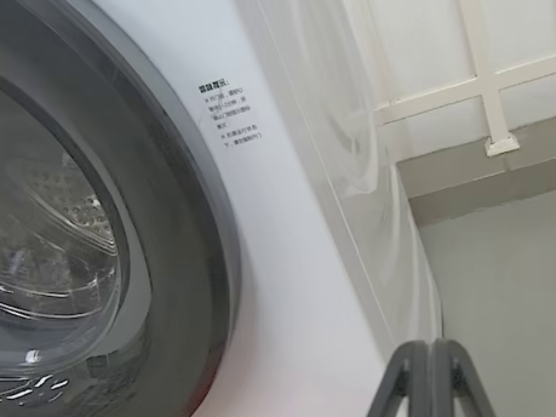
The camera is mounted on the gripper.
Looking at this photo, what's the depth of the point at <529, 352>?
approx. 81 cm

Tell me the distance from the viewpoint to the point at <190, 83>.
approx. 46 cm

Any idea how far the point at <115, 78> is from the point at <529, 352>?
approx. 66 cm

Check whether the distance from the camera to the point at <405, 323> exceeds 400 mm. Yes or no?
yes

